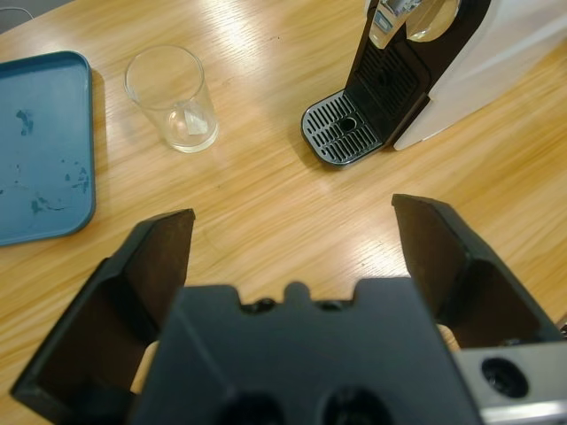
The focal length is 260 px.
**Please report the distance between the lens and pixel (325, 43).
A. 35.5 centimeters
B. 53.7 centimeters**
A

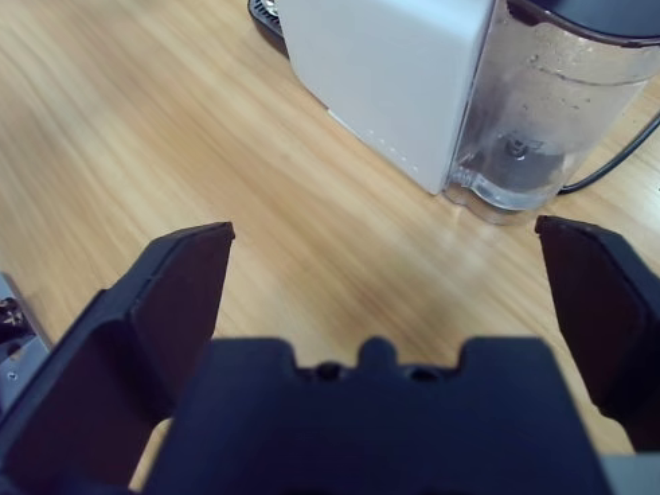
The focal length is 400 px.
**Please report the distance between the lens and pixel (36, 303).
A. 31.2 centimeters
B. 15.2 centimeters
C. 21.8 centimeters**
A

